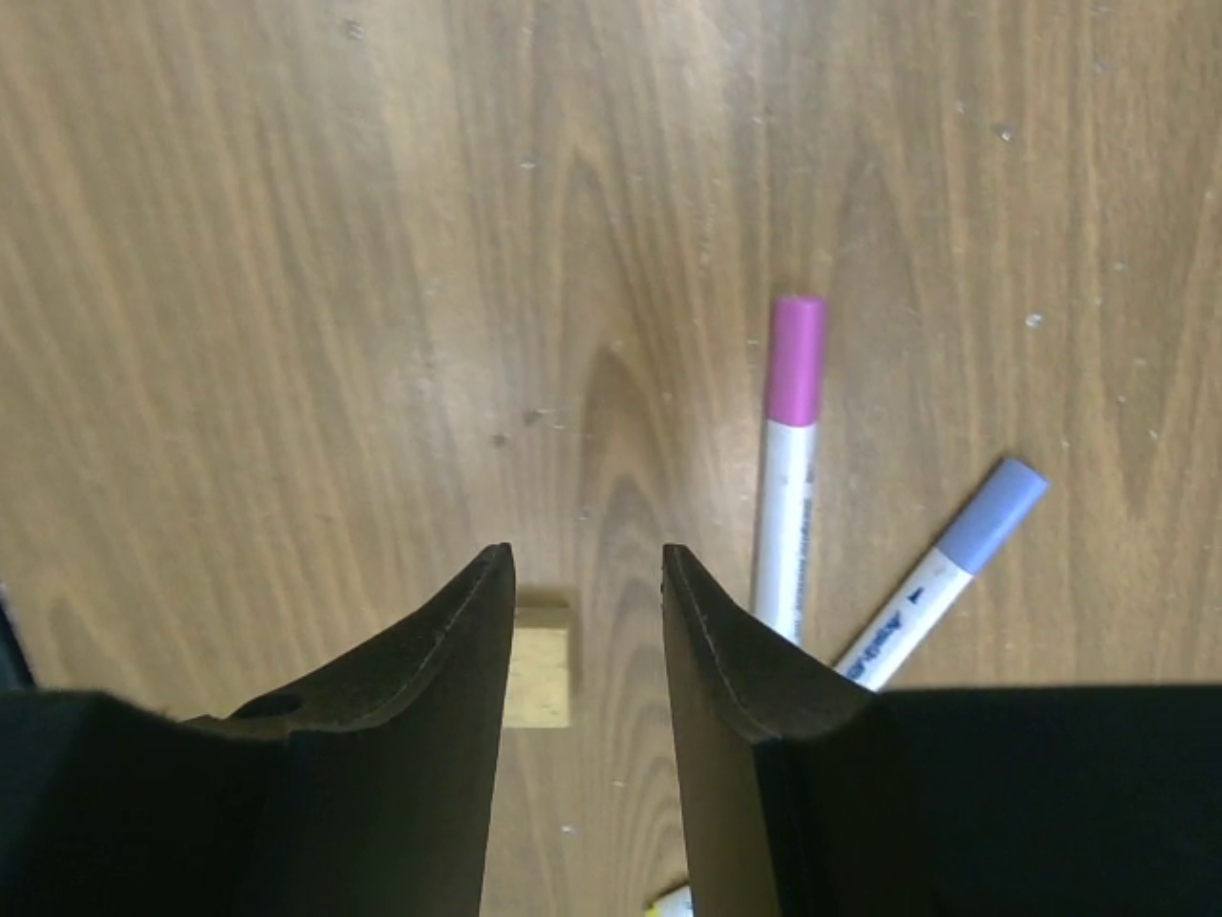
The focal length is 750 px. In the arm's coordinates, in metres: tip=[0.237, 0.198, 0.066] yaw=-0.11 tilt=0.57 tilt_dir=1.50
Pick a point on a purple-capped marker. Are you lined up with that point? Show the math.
Purple-capped marker: pixel (795, 363)
Going straight down, the gripper lands at: (597, 475)
Offset right in the picture ≈ 0.049 m
Offset up in the picture ≈ 0.032 m
Picture right, in the arm's axes = (cos(yaw), sin(yaw)) = (cos(-0.11), sin(-0.11)) = (0.994, -0.110)
Picture up, in the arm's axes = (-sin(yaw), cos(yaw)) = (0.110, 0.994)
Move = offset right × picture right + offset up × picture up = 0.049 × (0.994, -0.110) + 0.032 × (0.110, 0.994) = (0.052, 0.026) m
Target = tip + move = (0.237, 0.198) + (0.052, 0.026) = (0.289, 0.224) m
Distance to move = √(0.052² + 0.026²) = 0.058 m
Lined up (within 0.02 m)? 0.058 ≥ 0.02, so no
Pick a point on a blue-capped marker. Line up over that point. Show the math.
Blue-capped marker: pixel (1012, 488)
Going straight down, the gripper lands at: (597, 475)
Offset right in the picture ≈ 0.107 m
Offset up in the picture ≈ 0.000 m
Picture right, in the arm's axes = (cos(yaw), sin(yaw)) = (cos(-0.11), sin(-0.11)) = (0.994, -0.110)
Picture up, in the arm's axes = (-sin(yaw), cos(yaw)) = (0.110, 0.994)
Move = offset right × picture right + offset up × picture up = 0.107 × (0.994, -0.110) + 0.000 × (0.110, 0.994) = (0.106, -0.012) m
Target = tip + move = (0.237, 0.198) + (0.106, -0.012) = (0.343, 0.186) m
Distance to move = √(0.106² + (-0.012)²) = 0.107 m
Lined up before the move (within 0.02 m)? 0.107 ≥ 0.02, so no
